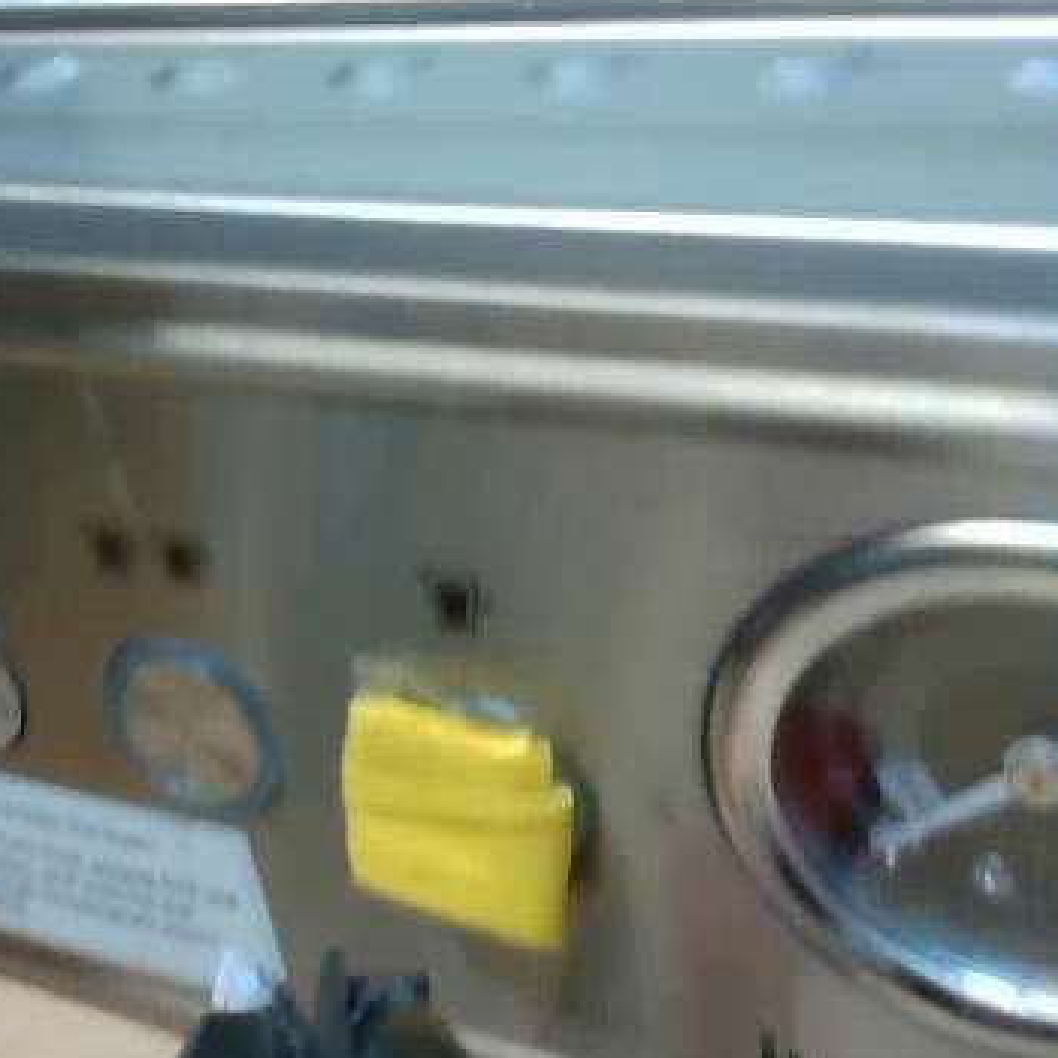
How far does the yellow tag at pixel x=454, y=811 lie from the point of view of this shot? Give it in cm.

15.9 cm.

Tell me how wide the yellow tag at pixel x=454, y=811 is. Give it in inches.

0.8 in.

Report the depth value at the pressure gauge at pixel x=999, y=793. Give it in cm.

13.7 cm.

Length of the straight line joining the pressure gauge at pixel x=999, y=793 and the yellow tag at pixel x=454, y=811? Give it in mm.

44 mm.

